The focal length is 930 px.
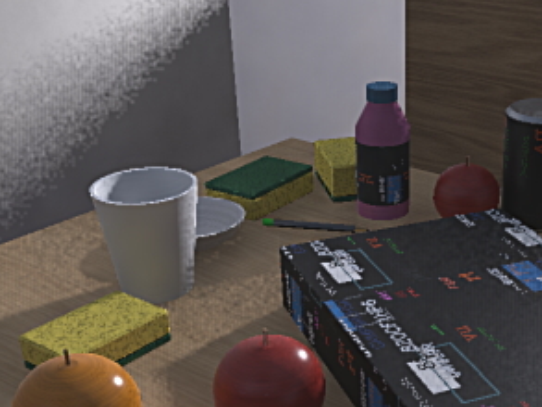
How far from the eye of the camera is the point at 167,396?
63.6 centimetres

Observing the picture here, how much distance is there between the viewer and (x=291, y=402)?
0.545m

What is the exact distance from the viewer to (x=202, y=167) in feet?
3.952

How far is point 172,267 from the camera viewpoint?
2.479 feet

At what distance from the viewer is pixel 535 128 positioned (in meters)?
0.814

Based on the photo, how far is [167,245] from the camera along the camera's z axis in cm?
74.4

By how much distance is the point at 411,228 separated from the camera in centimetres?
74.6

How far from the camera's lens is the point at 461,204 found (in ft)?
2.760
